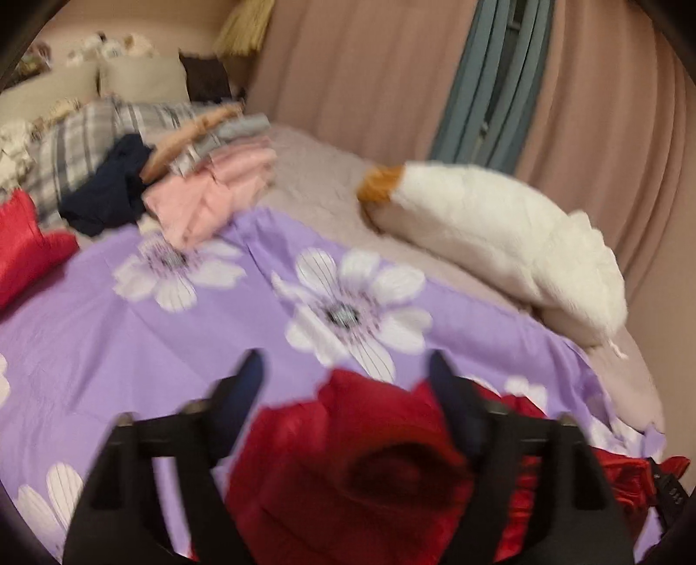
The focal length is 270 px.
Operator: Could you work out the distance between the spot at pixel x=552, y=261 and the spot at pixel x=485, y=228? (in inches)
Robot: 4.9 inches
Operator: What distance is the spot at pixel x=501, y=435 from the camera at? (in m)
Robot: 0.058 metres
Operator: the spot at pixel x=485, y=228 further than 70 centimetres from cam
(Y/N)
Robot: N
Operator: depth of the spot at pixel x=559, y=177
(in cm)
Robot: 77.1 centimetres
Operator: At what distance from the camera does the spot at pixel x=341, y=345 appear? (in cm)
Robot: 29.6 centimetres
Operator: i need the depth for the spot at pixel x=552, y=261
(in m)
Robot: 0.328 metres
